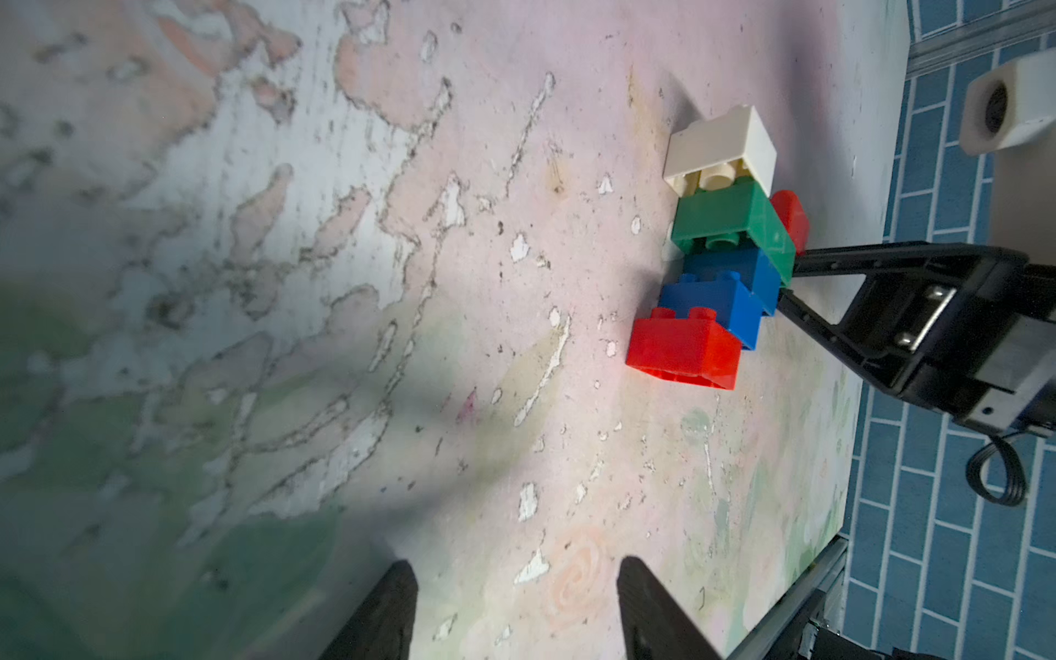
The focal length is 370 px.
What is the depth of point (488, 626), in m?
0.117
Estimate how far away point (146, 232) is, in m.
0.061
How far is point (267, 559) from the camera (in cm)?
7.6
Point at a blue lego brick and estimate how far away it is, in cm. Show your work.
Position in the image: (720, 294)
Endpoints: (679, 282), (760, 319)
Size in the image = sqrt((760 - 679)^2 + (319 - 282)^2) = 89 px
Physical size ≈ 3.8 cm
Distance = focal length * physical size / size in the image = 370 * 3.8 / 89 = 15.8 cm
